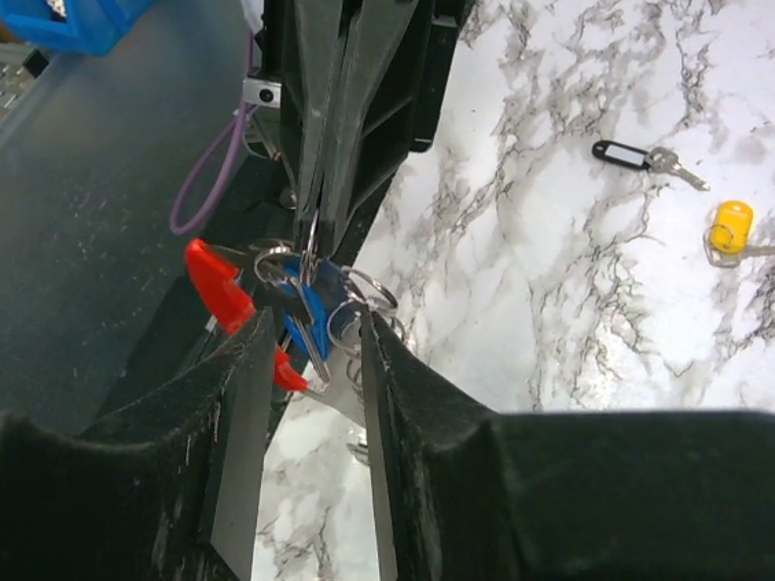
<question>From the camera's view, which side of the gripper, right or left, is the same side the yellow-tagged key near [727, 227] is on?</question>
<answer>Right</answer>
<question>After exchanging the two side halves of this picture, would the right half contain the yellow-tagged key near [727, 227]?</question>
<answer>No</answer>
